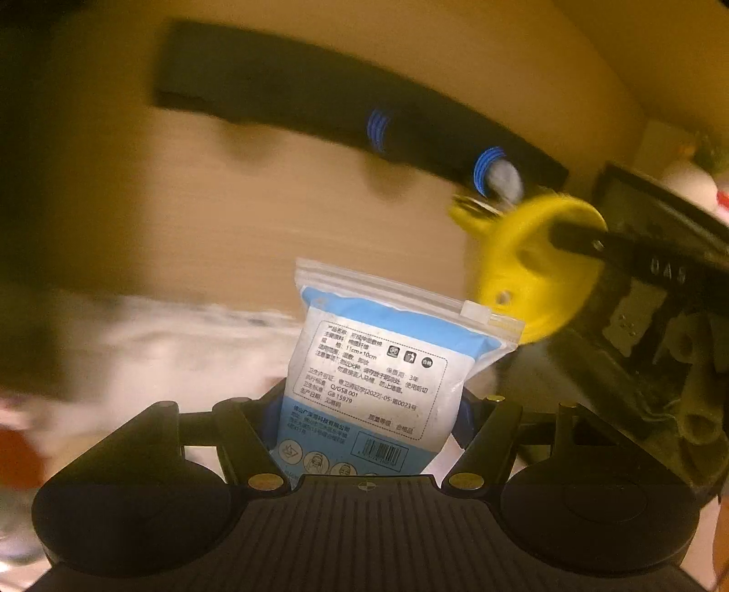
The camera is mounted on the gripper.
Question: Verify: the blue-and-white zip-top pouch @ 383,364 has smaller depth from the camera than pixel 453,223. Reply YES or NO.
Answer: YES

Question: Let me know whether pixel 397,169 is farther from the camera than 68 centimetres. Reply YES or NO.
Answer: NO

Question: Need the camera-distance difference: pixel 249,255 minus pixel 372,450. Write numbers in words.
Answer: Twenty-three centimetres

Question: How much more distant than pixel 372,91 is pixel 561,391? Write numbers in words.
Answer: Fifteen centimetres

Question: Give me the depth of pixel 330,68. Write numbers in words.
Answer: Twenty-four centimetres

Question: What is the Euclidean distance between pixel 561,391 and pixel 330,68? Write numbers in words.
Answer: Forty-seven centimetres

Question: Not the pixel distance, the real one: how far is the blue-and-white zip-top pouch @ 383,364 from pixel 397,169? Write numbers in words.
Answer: Twenty-eight centimetres

